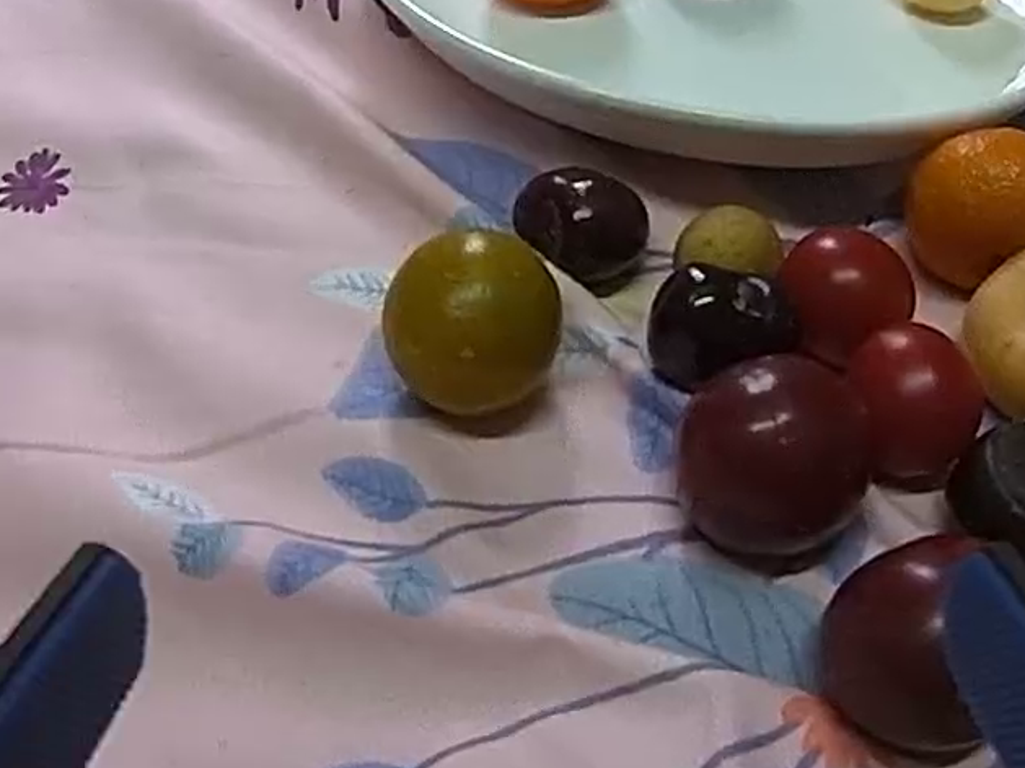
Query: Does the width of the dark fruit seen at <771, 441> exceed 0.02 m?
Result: Yes
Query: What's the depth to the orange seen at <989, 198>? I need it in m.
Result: About 0.23 m
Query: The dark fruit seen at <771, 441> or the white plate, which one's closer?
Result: The dark fruit
